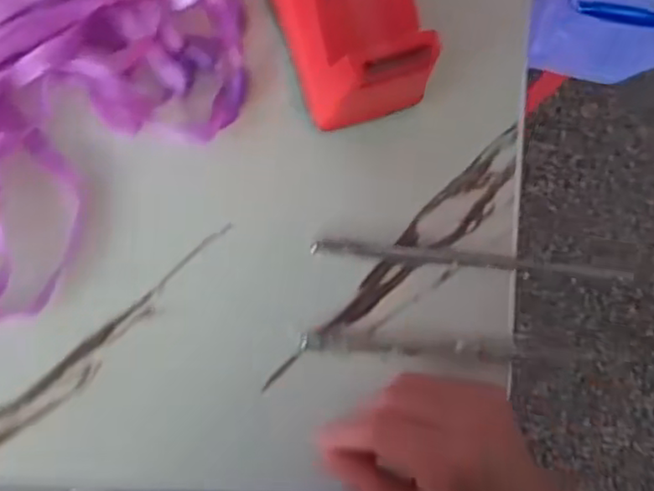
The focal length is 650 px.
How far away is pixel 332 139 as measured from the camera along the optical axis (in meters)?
0.345

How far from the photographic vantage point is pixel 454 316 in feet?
1.156

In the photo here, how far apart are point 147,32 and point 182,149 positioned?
2.33 inches

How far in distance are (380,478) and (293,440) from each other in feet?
0.164

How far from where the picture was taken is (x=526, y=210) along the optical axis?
3.666 feet

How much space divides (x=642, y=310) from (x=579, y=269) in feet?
0.485

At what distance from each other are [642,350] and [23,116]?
1.119 meters

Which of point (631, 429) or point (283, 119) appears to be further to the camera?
point (631, 429)

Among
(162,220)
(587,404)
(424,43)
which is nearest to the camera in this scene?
(424,43)

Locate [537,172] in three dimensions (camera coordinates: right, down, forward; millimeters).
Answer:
(378, -130, 1169)

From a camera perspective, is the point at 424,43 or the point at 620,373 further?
the point at 620,373

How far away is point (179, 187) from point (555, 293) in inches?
36.35

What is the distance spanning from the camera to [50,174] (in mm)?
324

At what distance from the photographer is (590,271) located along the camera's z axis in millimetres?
1130

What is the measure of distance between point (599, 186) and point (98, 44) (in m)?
1.058

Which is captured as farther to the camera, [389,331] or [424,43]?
[389,331]

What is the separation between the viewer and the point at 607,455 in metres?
1.123

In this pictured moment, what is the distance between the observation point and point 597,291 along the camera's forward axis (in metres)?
1.129

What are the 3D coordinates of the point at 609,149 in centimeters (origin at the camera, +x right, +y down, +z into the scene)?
(49.5, -16.7, 114.7)

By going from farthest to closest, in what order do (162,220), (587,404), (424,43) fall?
(587,404), (162,220), (424,43)

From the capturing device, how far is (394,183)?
1.151 ft

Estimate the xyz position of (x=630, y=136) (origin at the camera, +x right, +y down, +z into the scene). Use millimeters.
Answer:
(524, -187, 1131)

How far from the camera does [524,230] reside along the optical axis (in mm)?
1127
